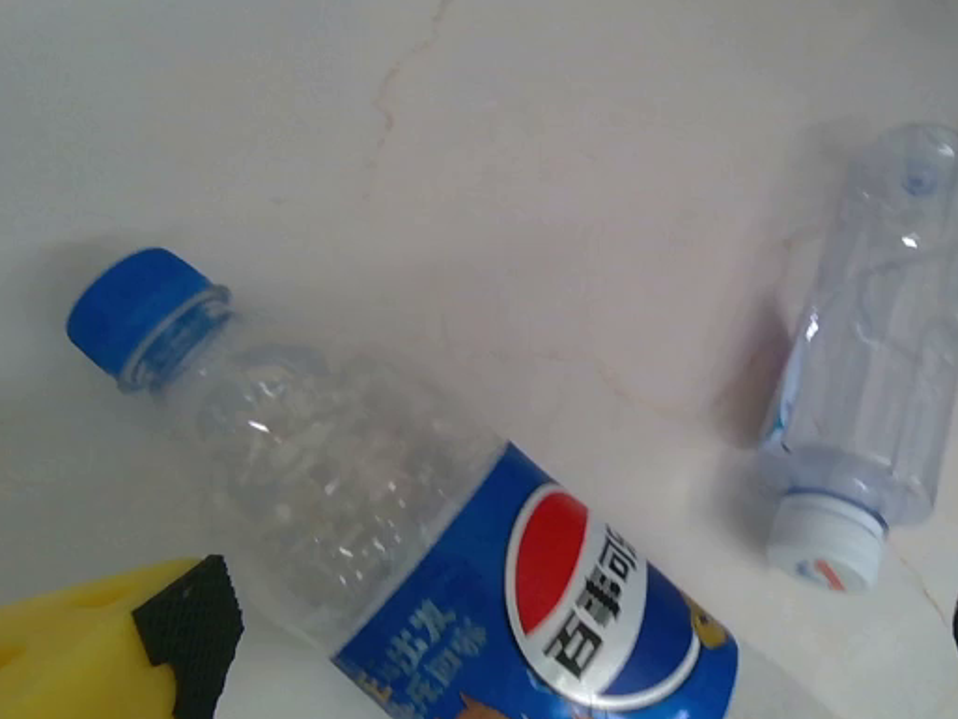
further back: the bottle seen at (854, 437) or the blue cap seen at (154, 282) = bottle
range the bottle seen at (854, 437) to the blue cap seen at (154, 282) (mm) = 192
the blue cap seen at (154, 282) length (mm) = 28
